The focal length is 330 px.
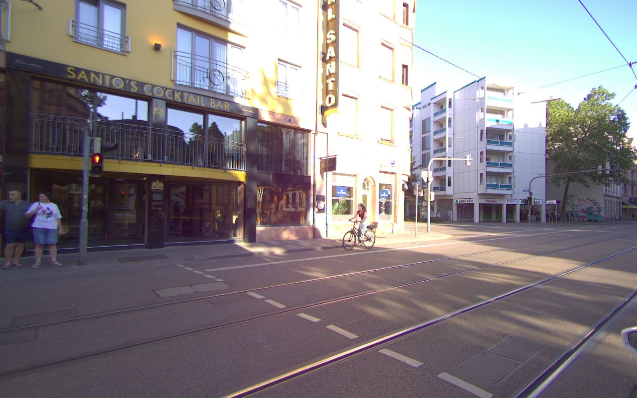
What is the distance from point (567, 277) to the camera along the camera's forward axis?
7.20m

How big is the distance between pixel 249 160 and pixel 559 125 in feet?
172

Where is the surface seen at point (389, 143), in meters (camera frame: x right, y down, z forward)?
(4.03, -3.24, 19.17)

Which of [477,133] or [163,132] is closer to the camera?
[163,132]

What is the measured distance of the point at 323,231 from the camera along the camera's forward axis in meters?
15.9

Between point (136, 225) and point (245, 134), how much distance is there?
546 centimetres

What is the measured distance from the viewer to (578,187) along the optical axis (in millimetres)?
55646

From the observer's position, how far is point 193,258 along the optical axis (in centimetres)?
955

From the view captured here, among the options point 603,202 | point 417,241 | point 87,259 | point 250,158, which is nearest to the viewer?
point 87,259

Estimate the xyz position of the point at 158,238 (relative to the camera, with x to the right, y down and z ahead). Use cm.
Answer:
(-552, 121, 1110)

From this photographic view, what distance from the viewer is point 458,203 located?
170 feet

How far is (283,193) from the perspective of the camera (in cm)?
1731

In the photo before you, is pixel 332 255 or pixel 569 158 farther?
pixel 569 158

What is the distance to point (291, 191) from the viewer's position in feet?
54.6

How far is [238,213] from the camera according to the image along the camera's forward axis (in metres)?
13.3

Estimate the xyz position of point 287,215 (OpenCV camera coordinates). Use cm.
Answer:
(-175, 68, 1687)

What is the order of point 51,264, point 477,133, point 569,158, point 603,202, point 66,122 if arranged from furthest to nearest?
point 603,202 > point 569,158 > point 477,133 > point 66,122 > point 51,264

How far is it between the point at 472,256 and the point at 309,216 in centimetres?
756

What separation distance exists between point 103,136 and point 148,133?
1296mm

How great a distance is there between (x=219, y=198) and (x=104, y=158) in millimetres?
6953

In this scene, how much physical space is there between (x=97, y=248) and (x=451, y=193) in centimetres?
4578

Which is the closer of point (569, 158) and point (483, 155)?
point (483, 155)

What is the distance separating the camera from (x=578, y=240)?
15.6m
